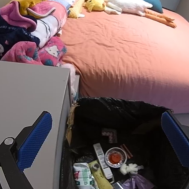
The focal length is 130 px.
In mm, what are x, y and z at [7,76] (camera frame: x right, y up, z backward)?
(-224, 38, -289)

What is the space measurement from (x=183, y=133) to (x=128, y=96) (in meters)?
0.77

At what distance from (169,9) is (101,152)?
4.27m

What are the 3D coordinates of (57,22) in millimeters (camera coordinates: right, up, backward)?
(-229, 419, -688)

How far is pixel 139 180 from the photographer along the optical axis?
417 mm

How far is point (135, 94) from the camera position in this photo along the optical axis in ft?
2.70

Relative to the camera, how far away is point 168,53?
88.5cm

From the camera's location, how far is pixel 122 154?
1.563 ft

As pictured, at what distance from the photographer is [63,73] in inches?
12.38

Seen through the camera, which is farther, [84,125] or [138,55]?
[138,55]

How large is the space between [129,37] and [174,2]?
3548 millimetres

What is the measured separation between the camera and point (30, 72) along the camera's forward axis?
0.30 meters

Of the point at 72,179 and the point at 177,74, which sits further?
the point at 177,74

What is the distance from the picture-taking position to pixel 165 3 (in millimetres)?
2826

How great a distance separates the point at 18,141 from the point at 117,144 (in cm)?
48.4

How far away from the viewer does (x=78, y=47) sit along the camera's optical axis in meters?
0.78

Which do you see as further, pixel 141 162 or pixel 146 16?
pixel 146 16
